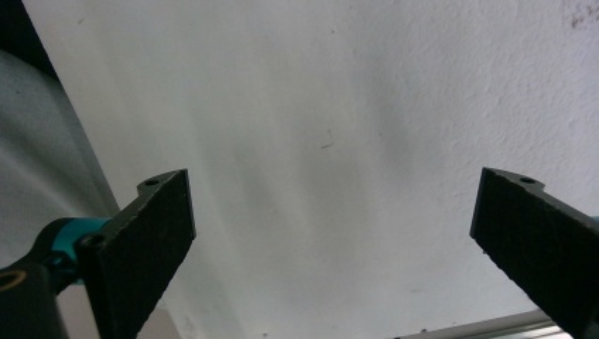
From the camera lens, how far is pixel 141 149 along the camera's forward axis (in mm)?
140

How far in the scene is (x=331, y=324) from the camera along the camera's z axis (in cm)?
17.7

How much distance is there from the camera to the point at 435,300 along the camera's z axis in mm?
176

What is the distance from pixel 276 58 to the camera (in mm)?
132

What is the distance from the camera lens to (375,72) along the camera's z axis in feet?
0.440

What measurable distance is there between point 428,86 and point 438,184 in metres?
0.046

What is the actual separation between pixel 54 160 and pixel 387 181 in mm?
228

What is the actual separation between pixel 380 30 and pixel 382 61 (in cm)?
1.3

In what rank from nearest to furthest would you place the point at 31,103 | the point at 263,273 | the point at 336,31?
the point at 336,31 → the point at 263,273 → the point at 31,103

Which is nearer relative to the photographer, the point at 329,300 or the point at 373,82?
the point at 373,82

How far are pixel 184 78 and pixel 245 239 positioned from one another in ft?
0.273

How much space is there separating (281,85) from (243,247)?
8.5 cm

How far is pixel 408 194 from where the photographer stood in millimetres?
148

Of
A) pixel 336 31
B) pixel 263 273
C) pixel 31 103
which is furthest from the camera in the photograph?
pixel 31 103

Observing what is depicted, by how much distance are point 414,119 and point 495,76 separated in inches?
1.53

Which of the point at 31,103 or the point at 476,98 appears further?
the point at 31,103

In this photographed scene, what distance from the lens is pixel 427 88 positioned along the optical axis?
0.136 m

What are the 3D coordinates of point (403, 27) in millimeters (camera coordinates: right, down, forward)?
(44, -60, 129)

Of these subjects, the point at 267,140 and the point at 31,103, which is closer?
the point at 267,140

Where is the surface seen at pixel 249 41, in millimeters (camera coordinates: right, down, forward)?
(-21, -54, 130)

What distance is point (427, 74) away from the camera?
0.441ft

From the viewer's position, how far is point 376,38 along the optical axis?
131 millimetres

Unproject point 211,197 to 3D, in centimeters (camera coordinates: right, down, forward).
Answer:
(-4.3, 1.4, 15.0)
